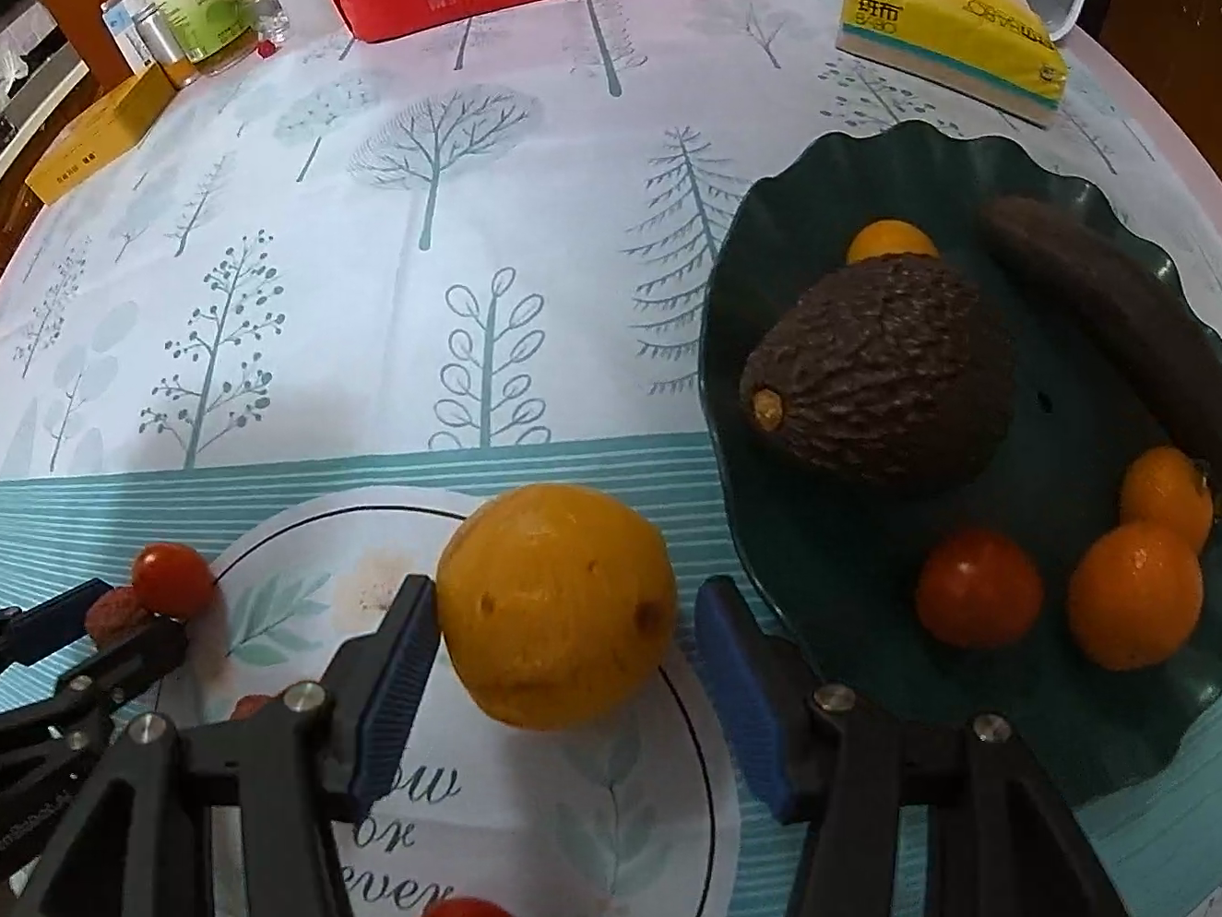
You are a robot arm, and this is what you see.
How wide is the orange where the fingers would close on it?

0.049 m

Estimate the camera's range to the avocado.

0.101 m

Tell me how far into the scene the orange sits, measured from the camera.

0.100 m

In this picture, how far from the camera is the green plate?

0.145 m

